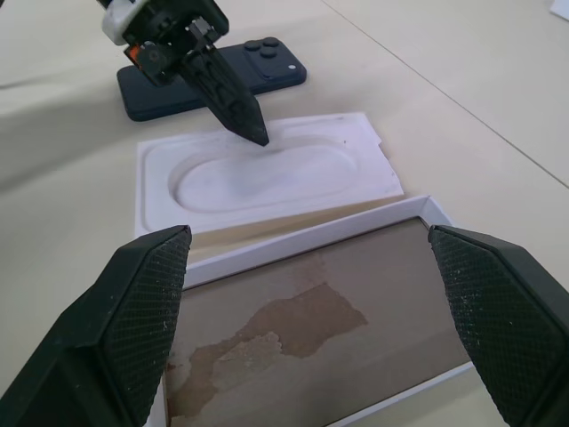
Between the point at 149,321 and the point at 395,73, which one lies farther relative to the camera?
the point at 395,73

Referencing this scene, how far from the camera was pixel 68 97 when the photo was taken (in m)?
0.303

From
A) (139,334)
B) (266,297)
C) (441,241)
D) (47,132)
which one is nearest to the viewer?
(139,334)

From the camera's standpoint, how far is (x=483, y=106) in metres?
0.293

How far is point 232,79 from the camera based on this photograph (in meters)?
0.220

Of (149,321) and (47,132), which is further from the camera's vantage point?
(47,132)

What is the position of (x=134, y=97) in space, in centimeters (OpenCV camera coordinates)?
(-11.9, -9.5, 28.7)

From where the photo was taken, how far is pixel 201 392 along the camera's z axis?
0.524 ft

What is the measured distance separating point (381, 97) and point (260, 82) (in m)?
0.105

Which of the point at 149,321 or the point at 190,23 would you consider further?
the point at 190,23

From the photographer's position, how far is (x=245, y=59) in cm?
32.6

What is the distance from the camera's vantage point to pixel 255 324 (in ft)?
0.592

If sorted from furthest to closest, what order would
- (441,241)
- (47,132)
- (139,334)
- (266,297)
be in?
(47,132) > (266,297) > (441,241) > (139,334)

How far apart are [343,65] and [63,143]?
25.1cm

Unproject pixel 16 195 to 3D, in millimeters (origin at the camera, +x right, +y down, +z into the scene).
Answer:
(-176, -12, 231)

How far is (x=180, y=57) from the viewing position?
0.209 m

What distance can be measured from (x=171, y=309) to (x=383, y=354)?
121mm

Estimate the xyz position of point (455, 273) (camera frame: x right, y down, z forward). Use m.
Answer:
(0.045, 0.015, 0.088)

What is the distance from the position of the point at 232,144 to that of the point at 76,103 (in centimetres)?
15.0

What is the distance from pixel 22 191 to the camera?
23.3cm

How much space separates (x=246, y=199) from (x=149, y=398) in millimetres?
164

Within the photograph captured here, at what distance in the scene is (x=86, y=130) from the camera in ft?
0.898
